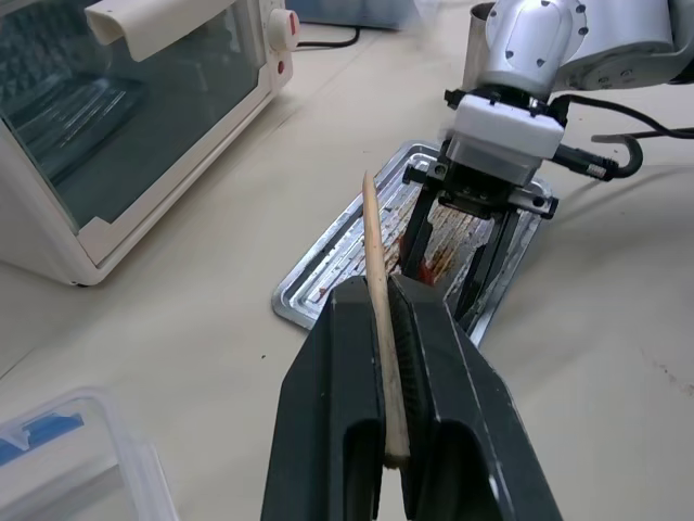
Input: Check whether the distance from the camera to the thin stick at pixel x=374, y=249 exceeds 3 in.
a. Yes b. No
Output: a
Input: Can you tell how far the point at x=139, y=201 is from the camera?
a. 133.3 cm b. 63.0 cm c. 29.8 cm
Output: c
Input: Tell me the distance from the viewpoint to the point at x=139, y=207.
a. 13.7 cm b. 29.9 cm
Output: b
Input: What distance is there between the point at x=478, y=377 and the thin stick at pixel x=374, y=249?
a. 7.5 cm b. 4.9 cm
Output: b
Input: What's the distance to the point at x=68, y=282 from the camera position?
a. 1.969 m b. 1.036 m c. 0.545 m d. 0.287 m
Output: d
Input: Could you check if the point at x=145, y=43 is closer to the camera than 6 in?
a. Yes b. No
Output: b
